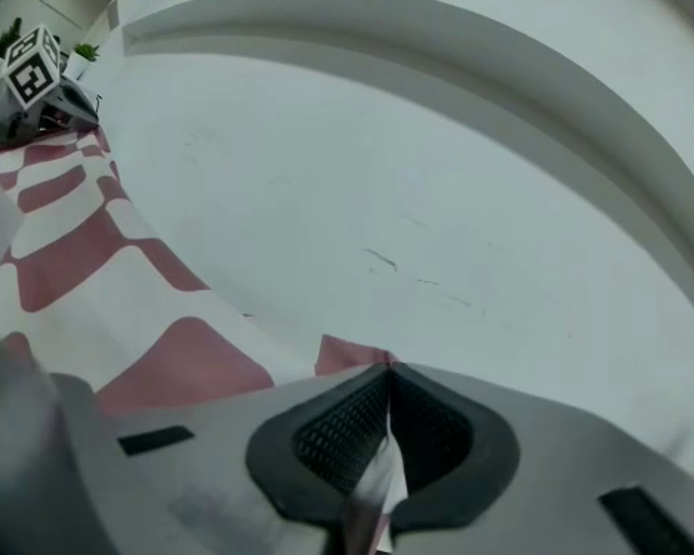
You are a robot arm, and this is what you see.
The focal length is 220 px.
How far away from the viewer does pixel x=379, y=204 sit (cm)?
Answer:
Approximately 41.1 centimeters.
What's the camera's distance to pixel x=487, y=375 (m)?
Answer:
Close to 0.375 meters.
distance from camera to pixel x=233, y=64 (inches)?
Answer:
About 19.8 inches.
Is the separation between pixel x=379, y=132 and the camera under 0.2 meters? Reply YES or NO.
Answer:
NO
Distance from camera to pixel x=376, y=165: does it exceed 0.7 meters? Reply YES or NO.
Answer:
NO
